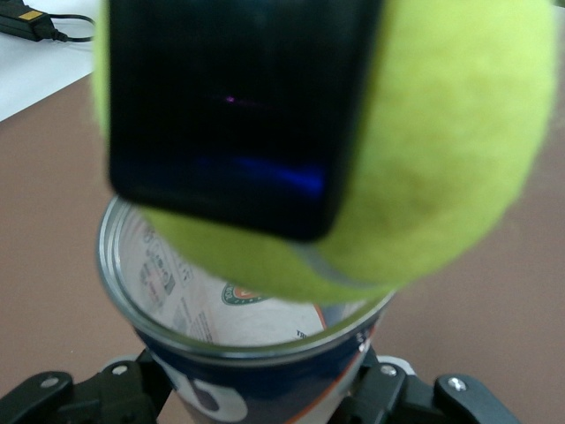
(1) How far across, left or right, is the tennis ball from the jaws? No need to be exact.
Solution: 4 centimeters right
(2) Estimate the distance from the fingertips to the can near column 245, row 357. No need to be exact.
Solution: 9 centimeters
